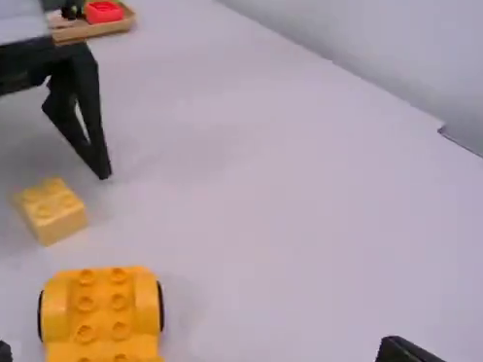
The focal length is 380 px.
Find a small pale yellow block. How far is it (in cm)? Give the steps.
Position in the image: (51, 208)
Edge pixels: (38, 186), (67, 236)
Size in the image = √((67 - 38)² + (236 - 186)²) = 58 px
Real size ≈ 3.8 cm
Depth = focal length · real size / size in the image = 380 · 3.8 / 58 = 24.9 cm
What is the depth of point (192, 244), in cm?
25.5
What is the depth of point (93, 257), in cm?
23.9
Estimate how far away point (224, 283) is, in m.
0.237
